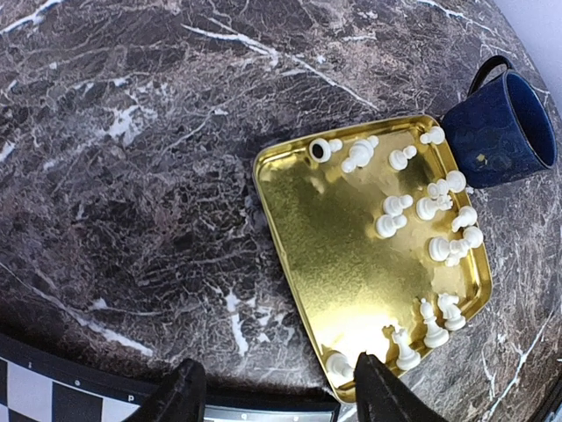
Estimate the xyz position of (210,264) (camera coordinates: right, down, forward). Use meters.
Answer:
(-0.037, 0.030, 0.172)

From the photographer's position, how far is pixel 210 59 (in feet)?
0.647

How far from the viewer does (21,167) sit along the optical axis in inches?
5.81

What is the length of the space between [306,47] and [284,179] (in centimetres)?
12.1

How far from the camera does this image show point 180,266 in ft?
0.548

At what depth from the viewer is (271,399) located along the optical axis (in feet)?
0.510

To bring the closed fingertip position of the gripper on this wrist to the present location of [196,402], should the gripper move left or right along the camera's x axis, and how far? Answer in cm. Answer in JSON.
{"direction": "left", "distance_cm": 2.3}

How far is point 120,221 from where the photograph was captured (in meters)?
0.162

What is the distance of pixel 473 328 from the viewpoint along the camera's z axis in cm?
21.8

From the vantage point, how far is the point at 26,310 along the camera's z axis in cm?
13.4

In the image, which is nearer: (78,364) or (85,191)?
(78,364)

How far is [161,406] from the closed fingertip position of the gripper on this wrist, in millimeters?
44

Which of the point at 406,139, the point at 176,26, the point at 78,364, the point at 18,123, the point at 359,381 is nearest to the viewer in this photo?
the point at 359,381

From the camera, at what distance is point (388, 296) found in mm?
194

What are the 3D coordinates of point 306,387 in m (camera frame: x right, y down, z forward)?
(0.021, 0.113, 0.172)

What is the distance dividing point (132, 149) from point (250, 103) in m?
0.085

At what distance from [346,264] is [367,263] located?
0.64 inches

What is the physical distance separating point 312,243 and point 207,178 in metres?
0.077

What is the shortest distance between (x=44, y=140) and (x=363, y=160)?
21.8cm

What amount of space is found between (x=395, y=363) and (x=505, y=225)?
198 millimetres

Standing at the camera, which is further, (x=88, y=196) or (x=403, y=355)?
(x=403, y=355)

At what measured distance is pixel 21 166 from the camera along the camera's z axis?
148mm

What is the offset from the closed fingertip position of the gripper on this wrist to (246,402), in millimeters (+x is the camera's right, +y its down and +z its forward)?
(-18, 52, 53)

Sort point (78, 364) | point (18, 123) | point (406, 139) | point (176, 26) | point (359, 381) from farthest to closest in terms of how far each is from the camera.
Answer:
point (406, 139) > point (176, 26) > point (18, 123) > point (78, 364) > point (359, 381)

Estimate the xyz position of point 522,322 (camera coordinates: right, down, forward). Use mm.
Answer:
(281, 124, 242)

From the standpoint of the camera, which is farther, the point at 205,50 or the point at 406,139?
the point at 406,139

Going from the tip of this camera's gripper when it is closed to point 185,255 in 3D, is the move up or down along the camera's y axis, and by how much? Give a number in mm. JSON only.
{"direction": "up", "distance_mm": 29}
